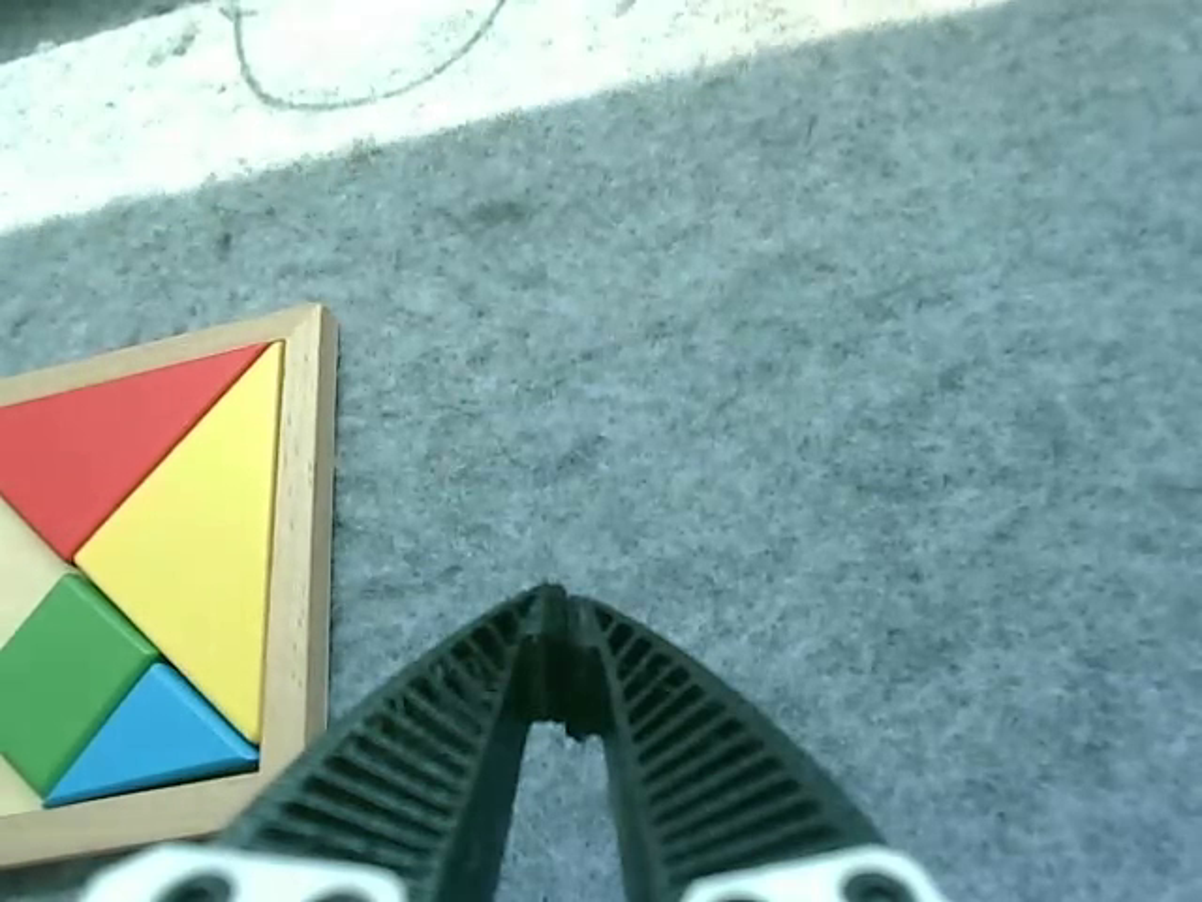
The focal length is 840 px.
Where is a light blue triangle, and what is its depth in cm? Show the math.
Pixel: (164, 737)
Endpoints: (134, 687), (152, 786)
Span in pixels = sqrt((152 - 134)^2 + (786 - 687)^2) = 101 px
Physical span ≈ 2.0 cm
Distance from the camera = focal length * physical span / span in pixels = 840 * 2.0 / 101 = 16.6 cm
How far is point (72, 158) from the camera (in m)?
0.271
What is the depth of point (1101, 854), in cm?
13.5
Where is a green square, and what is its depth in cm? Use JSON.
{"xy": [77, 656], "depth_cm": 18.1}
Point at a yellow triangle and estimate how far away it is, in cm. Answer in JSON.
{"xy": [181, 555], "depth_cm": 18.6}
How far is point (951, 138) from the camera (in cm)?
19.9
